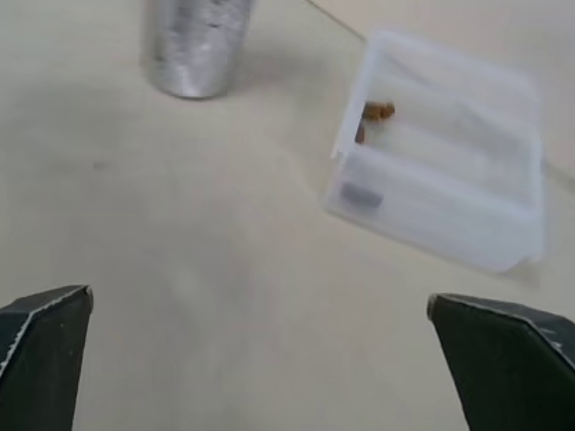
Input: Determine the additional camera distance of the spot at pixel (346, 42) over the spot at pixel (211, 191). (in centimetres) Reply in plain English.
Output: Seen from the camera, the spot at pixel (346, 42) lies further off than the spot at pixel (211, 191) by about 11.7 centimeters.
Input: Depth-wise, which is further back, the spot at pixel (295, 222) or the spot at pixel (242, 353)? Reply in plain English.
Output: Of the pair the spot at pixel (295, 222) and the spot at pixel (242, 353), the one farther out is the spot at pixel (295, 222).
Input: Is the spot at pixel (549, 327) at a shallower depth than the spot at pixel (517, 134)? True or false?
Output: True
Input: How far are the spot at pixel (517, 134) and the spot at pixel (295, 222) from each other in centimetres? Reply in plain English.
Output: Going straight from the spot at pixel (517, 134) to the spot at pixel (295, 222) covers 16.2 centimeters.
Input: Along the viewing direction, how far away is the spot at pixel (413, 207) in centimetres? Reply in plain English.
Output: By my estimate, the spot at pixel (413, 207) is 27.4 centimeters from the camera.
